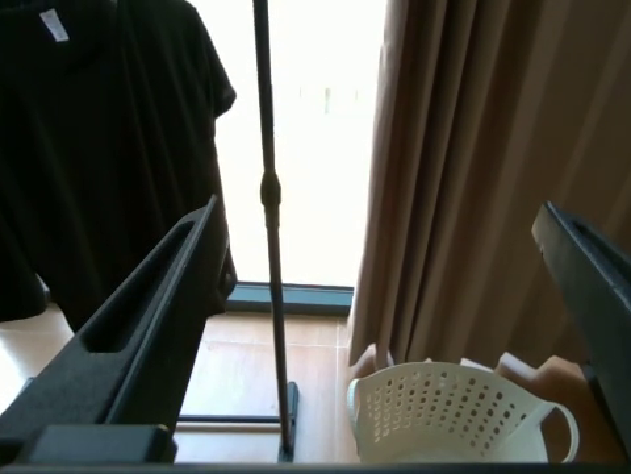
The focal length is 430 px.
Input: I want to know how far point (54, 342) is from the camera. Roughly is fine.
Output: ~144 cm
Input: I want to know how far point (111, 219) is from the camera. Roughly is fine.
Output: ~76 cm
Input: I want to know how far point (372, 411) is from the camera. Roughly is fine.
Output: ~101 cm
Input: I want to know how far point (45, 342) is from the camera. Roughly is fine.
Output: ~145 cm
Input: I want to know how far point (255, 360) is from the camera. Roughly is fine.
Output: ~139 cm
